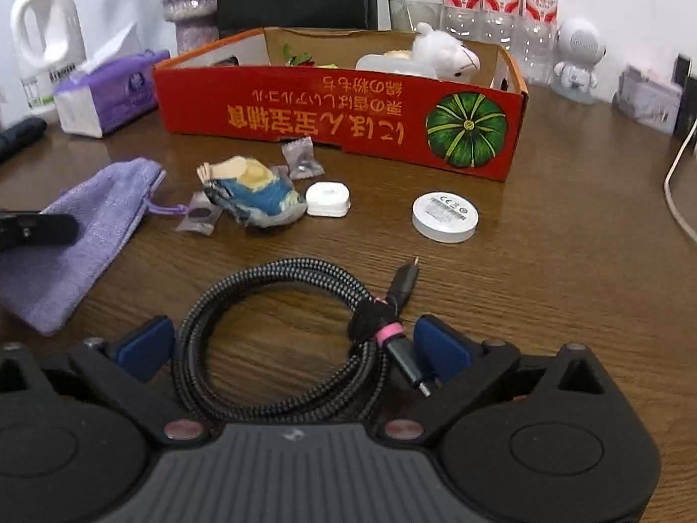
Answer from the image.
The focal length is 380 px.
Q1. quick one: does the white case at (328, 199) move right or left to get to the white plush toy at (443, 54)?
A1. right

Q2. Judging by the photo, is the small blue-and-yellow toy at (251, 190) more to the left or more to the right than the white plush toy at (443, 54)?
A2. left

Q3. Can you confirm whether the white case at (328, 199) is narrower than 4.8 cm?
A3. yes

Q4. Relative to the round white disc at (445, 217), where is the small blue-and-yellow toy at (251, 190) along the camera's left/right, up/down and forward/back axes? In centimeters, please. Count right and down and forward as positive.
A4. (-11.4, -1.6, 1.8)

Q5. To be placed on the small blue-and-yellow toy at (251, 190), does the white plush toy at (443, 54) have to go down or up in the frame?
A5. down

Q6. Going from the red cardboard box at (344, 115) to the small blue-and-yellow toy at (251, 190), what are the camera-frame left/right, up/down and forward/back distances? In centimeters, please. Use signs: + is right and down and forward.
A6. (-6.4, 6.3, -4.8)

Q7. In the image, is the white plush toy at (443, 54) up or down from the white case at (328, 199)?
A7. up

